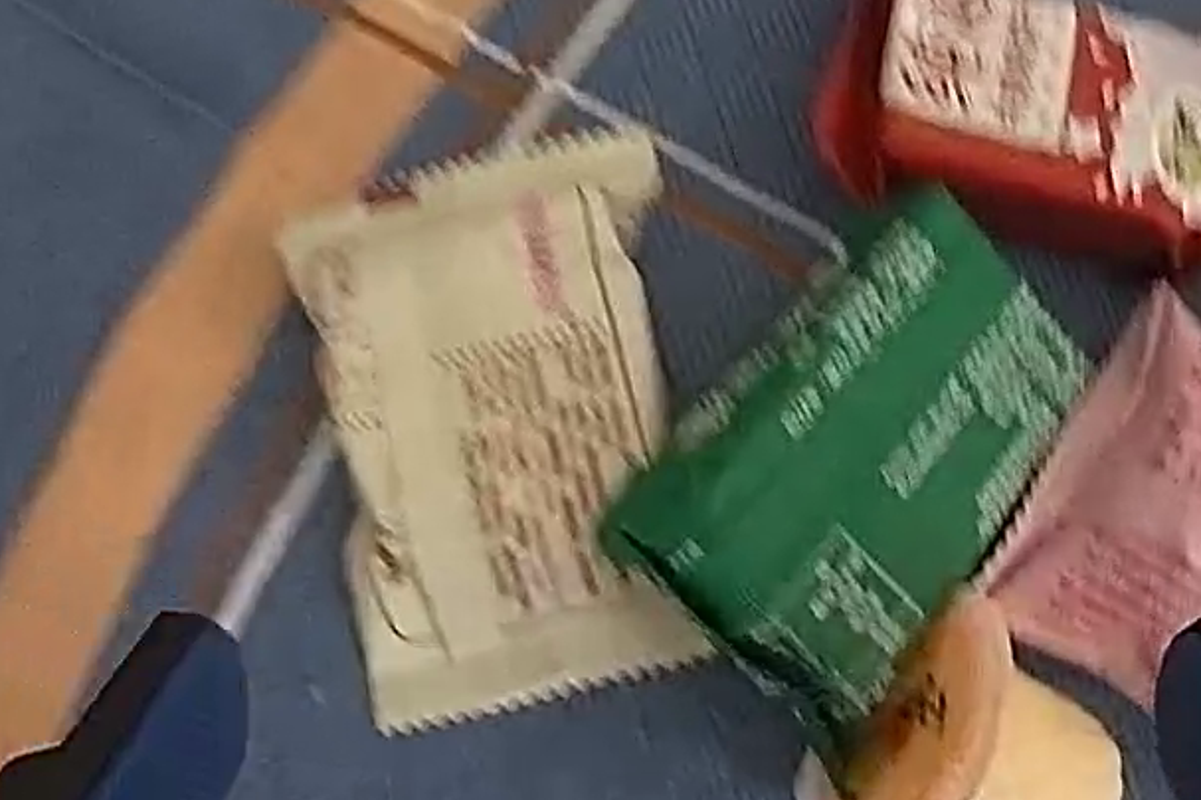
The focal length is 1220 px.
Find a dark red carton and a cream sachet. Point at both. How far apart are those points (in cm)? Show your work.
Dark red carton: at (1043, 101), depth ≈ 19.6 cm
Cream sachet: at (489, 440), depth ≈ 18.1 cm
Gap in the image plane ≈ 10.4 cm
Depth gap = 19.6 − 18.1 = 1.5 cm
Straight-line distance = √(gap in the image plane² + depth gap²) = √(10.4² + 1.5²) = 10.5 cm
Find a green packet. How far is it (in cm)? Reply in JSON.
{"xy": [847, 468], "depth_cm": 16.5}
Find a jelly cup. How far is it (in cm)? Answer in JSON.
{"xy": [966, 775], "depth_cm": 14.6}
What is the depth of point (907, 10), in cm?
20.0
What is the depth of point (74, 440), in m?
0.196
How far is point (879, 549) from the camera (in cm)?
16.4
